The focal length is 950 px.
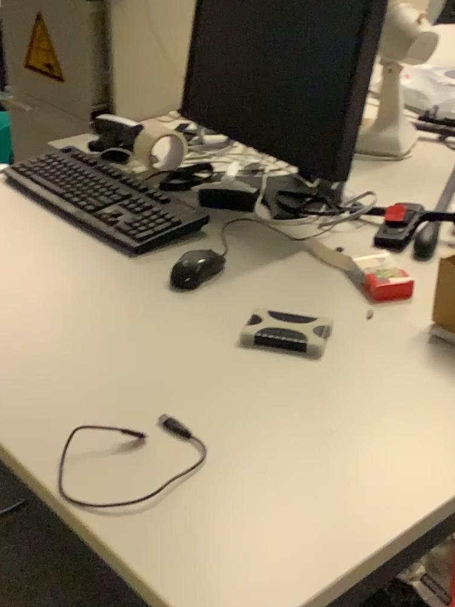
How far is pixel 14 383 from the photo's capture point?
1.26 m

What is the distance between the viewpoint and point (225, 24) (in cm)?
178

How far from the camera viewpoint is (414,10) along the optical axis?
77.7 inches

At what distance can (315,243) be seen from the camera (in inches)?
64.6

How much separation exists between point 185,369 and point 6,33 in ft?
4.12

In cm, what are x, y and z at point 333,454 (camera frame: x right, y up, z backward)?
(13, -18, -114)

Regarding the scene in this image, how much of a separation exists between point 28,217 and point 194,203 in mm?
300

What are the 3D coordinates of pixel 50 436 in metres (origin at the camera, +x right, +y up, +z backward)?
(-0.21, -0.16, -1.16)

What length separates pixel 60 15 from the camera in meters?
2.10

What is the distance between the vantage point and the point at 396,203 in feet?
5.72

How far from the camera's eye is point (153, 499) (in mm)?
1065

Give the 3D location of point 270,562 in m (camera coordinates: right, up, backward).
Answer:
(0.04, -0.26, -0.98)

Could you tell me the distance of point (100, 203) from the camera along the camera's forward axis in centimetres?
173

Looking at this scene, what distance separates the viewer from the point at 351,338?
53.9 inches
